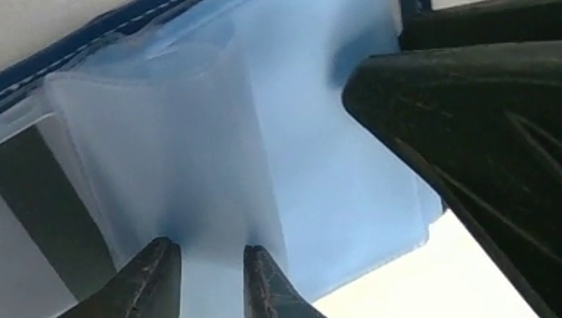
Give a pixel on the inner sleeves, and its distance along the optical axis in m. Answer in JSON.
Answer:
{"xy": [303, 117], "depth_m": 0.155}

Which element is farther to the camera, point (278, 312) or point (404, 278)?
point (404, 278)

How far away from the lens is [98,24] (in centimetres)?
12.3

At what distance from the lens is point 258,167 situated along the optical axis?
0.152m

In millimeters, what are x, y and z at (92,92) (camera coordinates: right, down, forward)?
(-38, -13, 125)

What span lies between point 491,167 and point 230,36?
5.8cm

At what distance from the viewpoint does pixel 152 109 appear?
131mm

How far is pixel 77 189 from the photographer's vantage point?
137 millimetres

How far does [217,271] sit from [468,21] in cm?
8.3

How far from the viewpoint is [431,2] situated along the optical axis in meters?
0.164

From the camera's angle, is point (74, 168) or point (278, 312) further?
point (74, 168)

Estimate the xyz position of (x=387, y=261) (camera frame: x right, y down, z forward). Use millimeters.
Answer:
(33, 33, 205)

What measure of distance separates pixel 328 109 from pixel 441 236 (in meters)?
0.085

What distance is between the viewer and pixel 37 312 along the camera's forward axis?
14.7 centimetres

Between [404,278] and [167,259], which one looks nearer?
[167,259]

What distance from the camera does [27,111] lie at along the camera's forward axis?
0.123 m

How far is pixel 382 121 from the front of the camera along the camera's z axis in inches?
5.35
